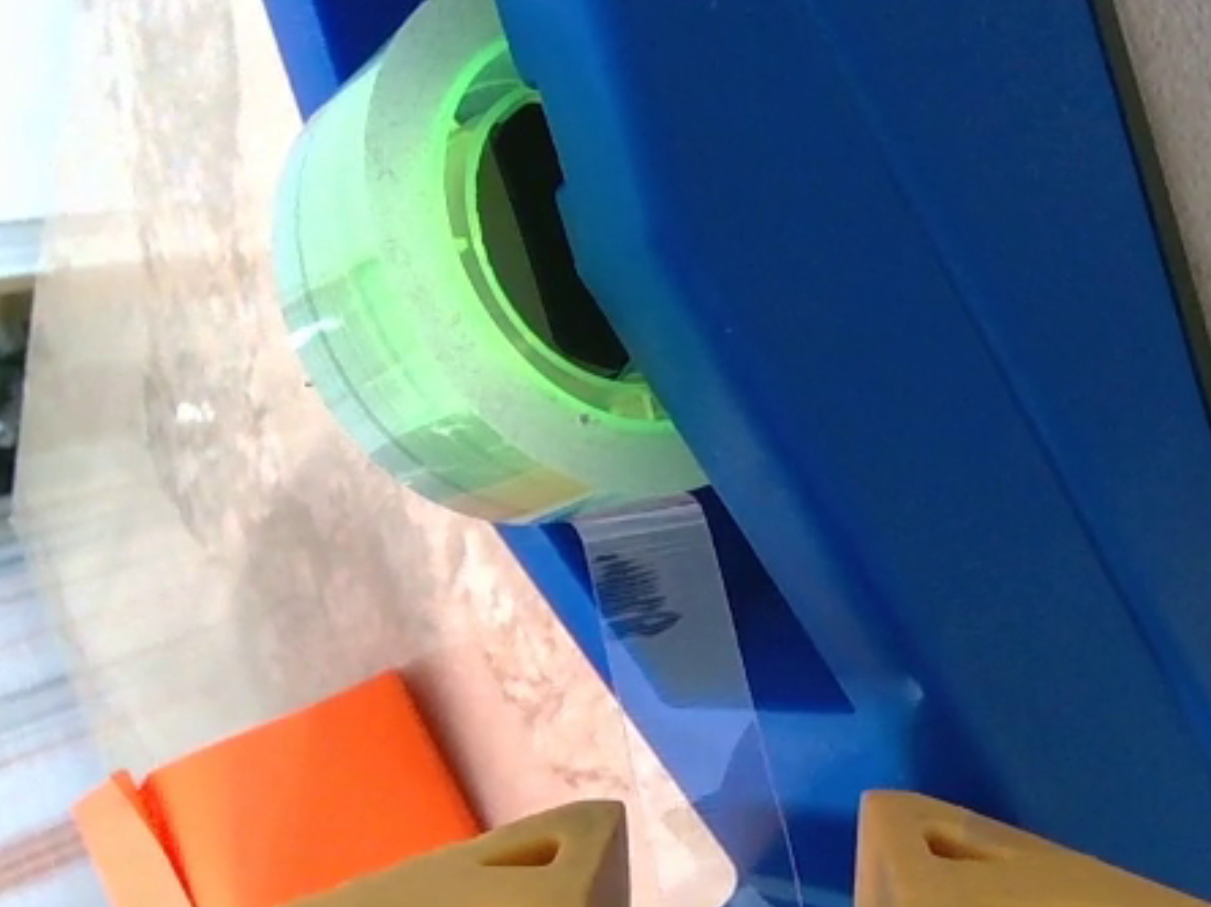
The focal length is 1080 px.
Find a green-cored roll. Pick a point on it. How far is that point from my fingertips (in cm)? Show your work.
Where the fingertips would meet: pixel (747, 843), depth: about 9.4 cm
Green-cored roll: pixel (417, 328), depth: about 7.8 cm
Forward = object depth - fingertip depth = 7.8 - 9.4 = -1.6 cm
Right of the fingertips: about -2.4 cm
Down from the fingertips: about -4.3 cm
Straight-line distance = sqrt(forward^2 + right^2 + down^2) = sqrt((-1.6)^2 + (-2.4)^2 + (-4.3)^2) = 5.2 cm
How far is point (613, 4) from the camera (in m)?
0.076
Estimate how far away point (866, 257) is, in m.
0.086
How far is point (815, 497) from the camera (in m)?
0.083
